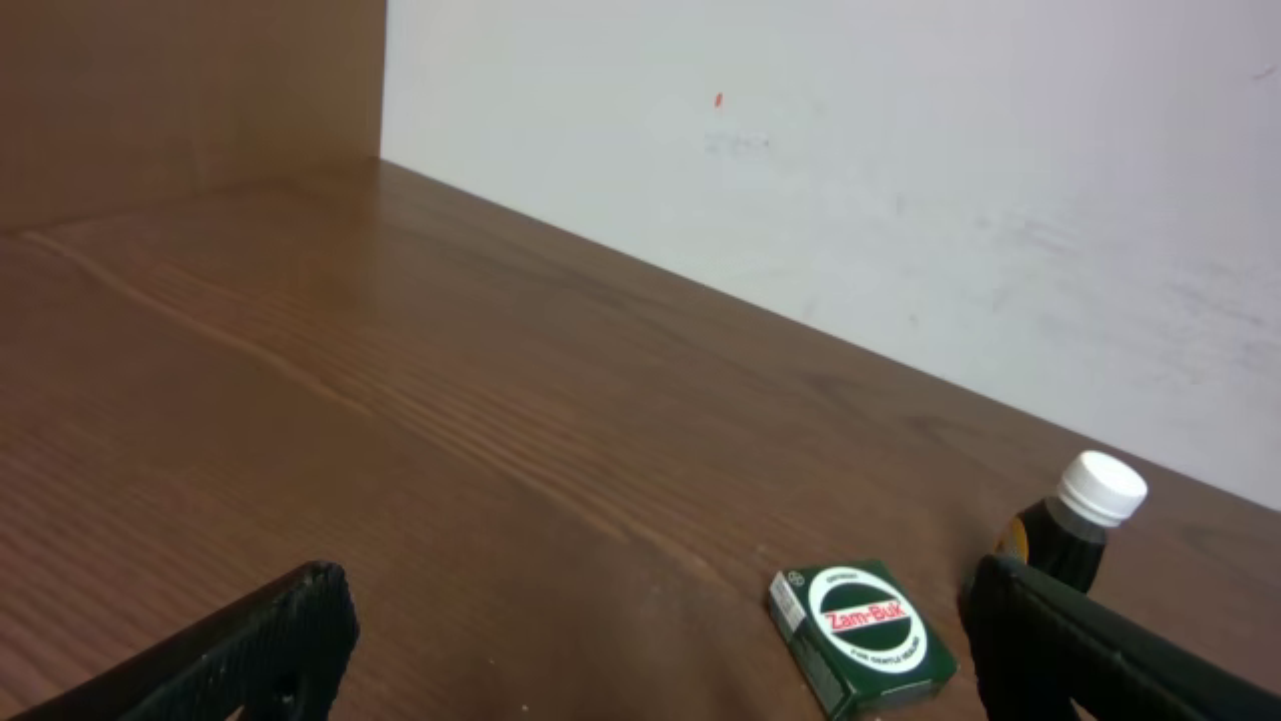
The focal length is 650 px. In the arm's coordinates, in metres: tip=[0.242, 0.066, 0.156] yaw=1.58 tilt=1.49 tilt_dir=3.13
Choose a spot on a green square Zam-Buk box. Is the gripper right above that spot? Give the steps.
Green square Zam-Buk box: at (873, 659)
Where the gripper would land: below the image
Offset right in the image ≈ 0.141 m
Offset up in the image ≈ 0.109 m
Image right, in the arm's axes = (cos(yaw), sin(yaw)) = (cos(1.58), sin(1.58)) = (-0.009, 1.000)
Image up, in the arm's axes = (-sin(yaw), cos(yaw)) = (-1.000, -0.009)
Move = offset right · image right + offset up · image up = 0.141 · (-0.009, 1.000) + 0.109 · (-1.000, -0.009) = (-0.110, 0.140) m
Goal = tip + move = (0.242, 0.066) + (-0.110, 0.140) = (0.132, 0.206) m
Distance to move = √((-0.110)² + 0.140²) = 0.178 m
Lined up (within 0.02 m)? 0.178 ≥ 0.02, so no
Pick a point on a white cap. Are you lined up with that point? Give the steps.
White cap: at (1101, 487)
Where the gripper would land: below the image
Offset right in the image ≈ 0.223 m
Offset up in the image ≈ 0.150 m
Image right, in the arm's axes = (cos(yaw), sin(yaw)) = (cos(1.58), sin(1.58)) = (-0.009, 1.000)
Image up, in the arm's axes = (-sin(yaw), cos(yaw)) = (-1.000, -0.009)
Move = offset right · image right + offset up · image up = 0.223 · (-0.009, 1.000) + 0.150 · (-1.000, -0.009) = (-0.152, 0.222) m
Goal = tip + move = (0.242, 0.066) + (-0.152, 0.222) = (0.090, 0.288) m
Distance to move = √((-0.152)² + 0.222²) = 0.269 m
Lined up (within 0.02 m)? 0.269 ≥ 0.02, so no
